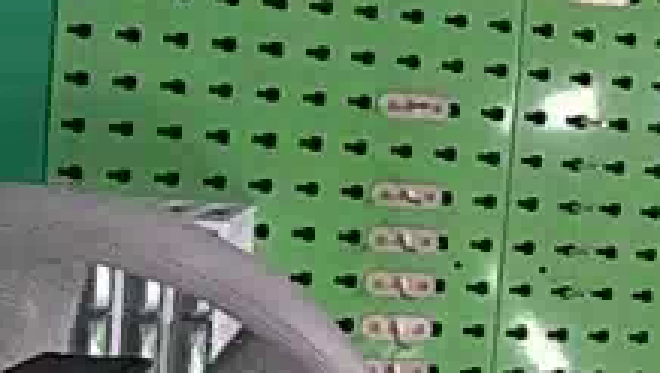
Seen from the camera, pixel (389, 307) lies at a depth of 731 mm.
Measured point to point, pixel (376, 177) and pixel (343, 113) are 78 mm apart.
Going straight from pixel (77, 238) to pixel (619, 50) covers 664 mm.
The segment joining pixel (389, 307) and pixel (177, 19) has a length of 382 mm.
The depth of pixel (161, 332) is 586 mm.
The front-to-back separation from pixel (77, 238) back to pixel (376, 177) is 537 mm.
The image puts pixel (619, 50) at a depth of 693 mm.
